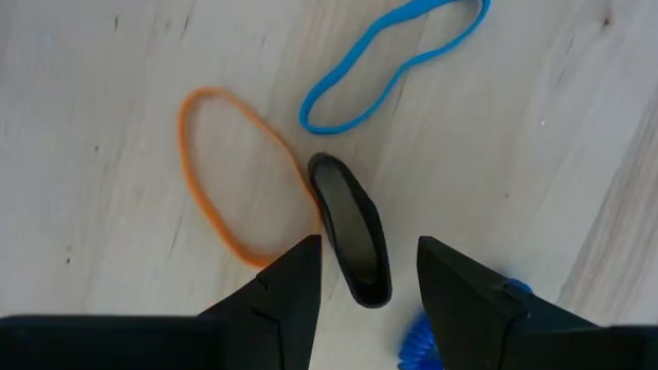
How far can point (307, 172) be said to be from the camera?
0.435ft

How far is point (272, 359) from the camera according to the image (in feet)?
0.174

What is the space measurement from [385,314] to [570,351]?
104 mm

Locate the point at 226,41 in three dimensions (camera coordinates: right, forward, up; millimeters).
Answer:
(-37, 126, 53)

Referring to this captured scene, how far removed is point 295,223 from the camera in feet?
0.448

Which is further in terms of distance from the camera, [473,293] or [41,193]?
[41,193]

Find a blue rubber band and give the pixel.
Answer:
[390, 55]

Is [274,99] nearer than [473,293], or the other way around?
[473,293]

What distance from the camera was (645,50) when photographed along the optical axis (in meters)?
0.130

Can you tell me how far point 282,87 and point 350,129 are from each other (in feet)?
0.098

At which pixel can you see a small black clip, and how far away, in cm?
[348, 235], 13.2 cm

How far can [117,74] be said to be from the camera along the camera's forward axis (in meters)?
0.127

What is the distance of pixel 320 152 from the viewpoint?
0.431 ft

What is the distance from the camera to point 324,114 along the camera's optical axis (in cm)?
13.1

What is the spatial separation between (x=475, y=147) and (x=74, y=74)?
0.154 metres

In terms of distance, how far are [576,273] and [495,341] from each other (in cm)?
11.0

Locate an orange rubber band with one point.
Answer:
(239,178)

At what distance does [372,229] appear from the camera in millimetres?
132

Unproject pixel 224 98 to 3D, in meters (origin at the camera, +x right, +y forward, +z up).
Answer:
(-0.039, 0.129, 0.032)
